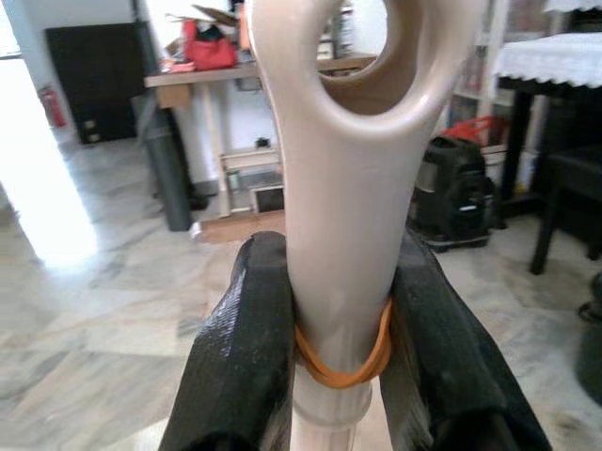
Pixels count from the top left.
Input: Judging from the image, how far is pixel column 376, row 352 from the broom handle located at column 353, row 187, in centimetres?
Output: 3.6 cm
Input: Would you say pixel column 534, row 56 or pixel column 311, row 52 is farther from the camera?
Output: pixel column 534, row 56
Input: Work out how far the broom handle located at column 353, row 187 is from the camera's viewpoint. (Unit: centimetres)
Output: 5.8 cm
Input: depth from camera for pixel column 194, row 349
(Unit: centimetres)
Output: 6.4 cm
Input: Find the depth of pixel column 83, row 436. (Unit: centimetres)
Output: 91.7 cm
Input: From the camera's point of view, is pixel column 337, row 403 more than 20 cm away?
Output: no
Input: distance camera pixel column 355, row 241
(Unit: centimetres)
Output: 6.2 cm
